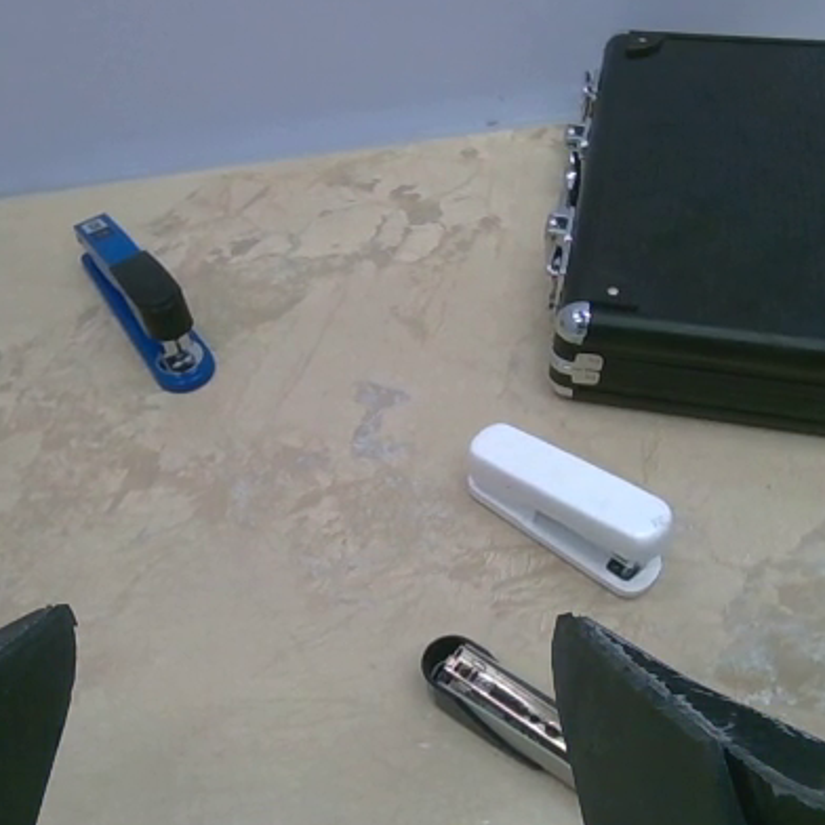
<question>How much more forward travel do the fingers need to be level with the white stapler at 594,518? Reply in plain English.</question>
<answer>The forward offset of the white stapler at 594,518 from the gripper's fingertips along the gripper's axis is 15.4 centimeters.</answer>
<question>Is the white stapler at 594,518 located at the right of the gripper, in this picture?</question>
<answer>yes</answer>
